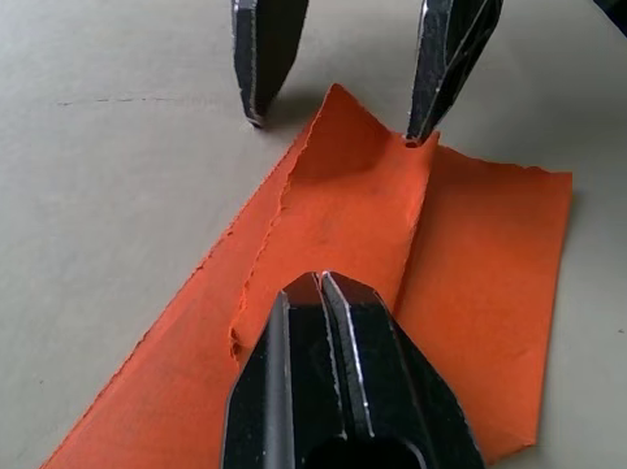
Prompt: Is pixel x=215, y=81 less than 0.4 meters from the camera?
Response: Yes

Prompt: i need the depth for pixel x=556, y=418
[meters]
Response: 0.103 meters

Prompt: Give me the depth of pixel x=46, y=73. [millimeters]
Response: 174 millimeters

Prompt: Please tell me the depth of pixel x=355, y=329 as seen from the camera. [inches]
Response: 2.8 inches

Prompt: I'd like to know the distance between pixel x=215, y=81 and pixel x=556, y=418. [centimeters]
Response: 14.0 centimeters

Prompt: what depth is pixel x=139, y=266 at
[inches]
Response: 4.8 inches

